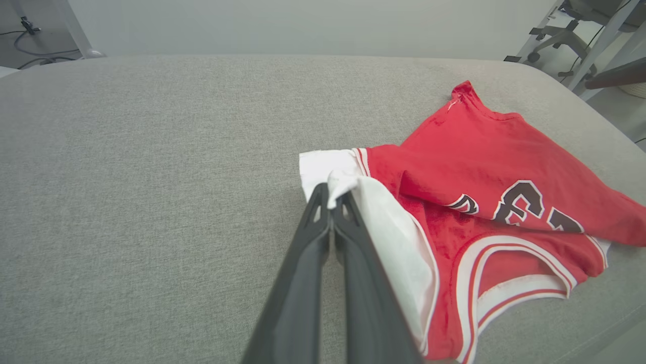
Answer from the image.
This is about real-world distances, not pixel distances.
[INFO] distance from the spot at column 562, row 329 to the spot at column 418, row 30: 64 centimeters
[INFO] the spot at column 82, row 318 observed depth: 15 centimeters
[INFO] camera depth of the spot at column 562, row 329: 20 centimeters
